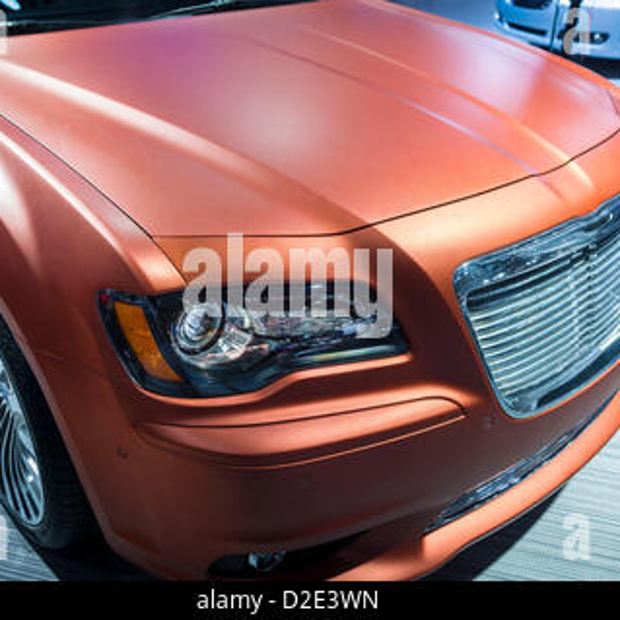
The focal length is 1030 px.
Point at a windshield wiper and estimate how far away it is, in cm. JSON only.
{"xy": [4, 28], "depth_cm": 260.4}
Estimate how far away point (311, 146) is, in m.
2.153
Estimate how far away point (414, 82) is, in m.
2.462
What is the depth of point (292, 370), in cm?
191.4
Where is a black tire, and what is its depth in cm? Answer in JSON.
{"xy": [32, 409], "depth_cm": 211.3}
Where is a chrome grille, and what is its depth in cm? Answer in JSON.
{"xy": [564, 300], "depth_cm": 213.1}
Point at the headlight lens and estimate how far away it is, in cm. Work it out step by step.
Pixel: (240, 339)
Opposite edges: (115, 343), (403, 339)
Size in pixels = √((403 - 115)² + (343 - 339)²) = 288 px
Real size ≈ 53.5 cm
Distance from the camera = focal length · real size / size in pixels = 1030 · 53.5 / 288 = 191.3 cm
